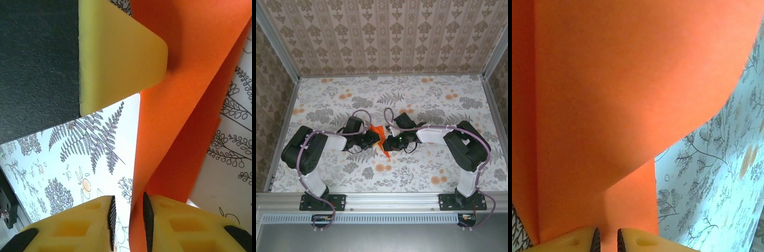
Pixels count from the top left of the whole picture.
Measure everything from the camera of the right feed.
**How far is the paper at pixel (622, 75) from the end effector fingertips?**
5.8 cm.

